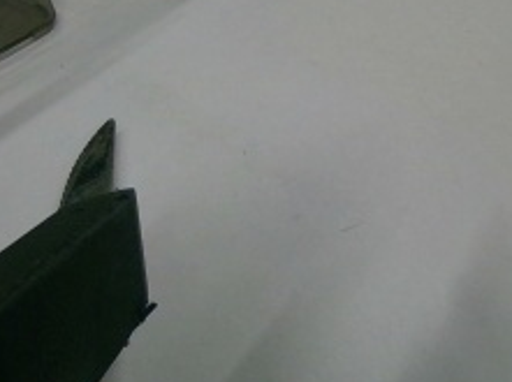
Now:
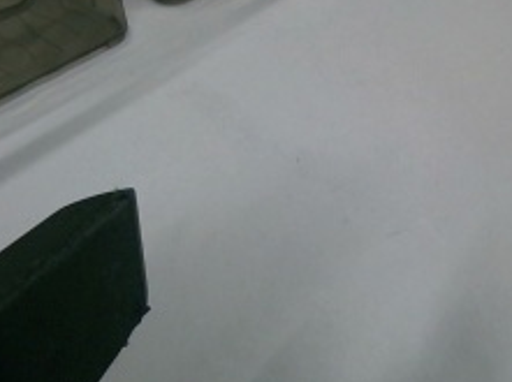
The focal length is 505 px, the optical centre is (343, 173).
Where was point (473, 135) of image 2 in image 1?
[436, 114]
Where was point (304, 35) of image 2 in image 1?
[253, 14]
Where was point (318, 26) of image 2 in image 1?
[268, 3]
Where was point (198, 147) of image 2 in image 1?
[136, 143]
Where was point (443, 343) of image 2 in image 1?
[406, 345]
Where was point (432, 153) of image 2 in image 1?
[392, 136]
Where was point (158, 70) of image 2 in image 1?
[92, 60]
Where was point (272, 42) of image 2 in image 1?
[218, 23]
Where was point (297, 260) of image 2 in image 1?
[246, 263]
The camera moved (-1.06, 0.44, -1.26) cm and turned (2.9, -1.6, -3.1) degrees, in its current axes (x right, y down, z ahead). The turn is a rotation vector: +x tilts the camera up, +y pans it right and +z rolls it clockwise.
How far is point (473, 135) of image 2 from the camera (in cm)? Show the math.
Match in image 1: (436, 114)
Lens distortion: small
Without the rotation = (436, 114) rotated by (-2.9, 1.6, 3.1) degrees = (453, 145)
Parallax in x = 453 - 473 = -20 px
Pixels from centre = 453 - 343 = 110 px
Depth = (focal length * move right - pixels from centre * move ahead) / parallax = (505 * (-1.06) - 110 * (-1.26)) / (-20) = (-535.3 - (-138.6)) / (-20) = -396.7 / (-20) = 19.8 cm
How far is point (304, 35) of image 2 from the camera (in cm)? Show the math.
Match in image 1: (253, 14)
Lens distortion: small
Without the rotation = (253, 14) rotated by (-2.9, 1.6, 3.1) degrees = (277, 38)
Parallax in x = 277 - 304 = -27 px
Pixels from centre = 277 - 343 = -66 px
Depth = (focal length * move right - pixels from centre * move ahead) / parallax = (505 * (-1.06) - (-66) * (-1.26)) / (-27) = (-535.3 - 83.16) / (-27) = -618.46 / (-27) = 22.9 cm
